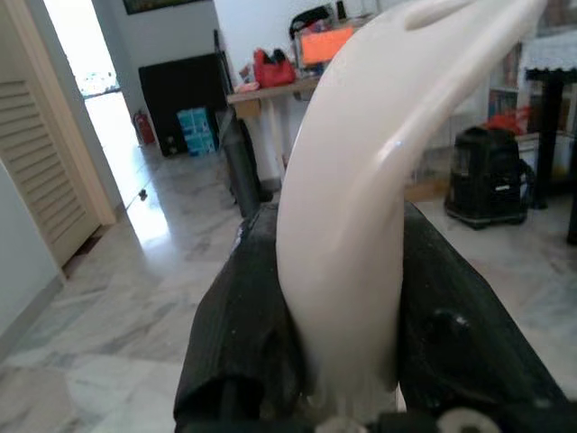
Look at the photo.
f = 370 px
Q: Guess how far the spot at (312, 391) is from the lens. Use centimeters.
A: 6.6 centimeters
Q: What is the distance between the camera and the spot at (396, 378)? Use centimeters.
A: 6.7 centimeters
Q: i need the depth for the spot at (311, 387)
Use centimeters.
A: 6.6 centimeters
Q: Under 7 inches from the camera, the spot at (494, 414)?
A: yes
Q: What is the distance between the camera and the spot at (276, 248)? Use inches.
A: 2.6 inches
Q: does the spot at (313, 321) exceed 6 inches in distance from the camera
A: no
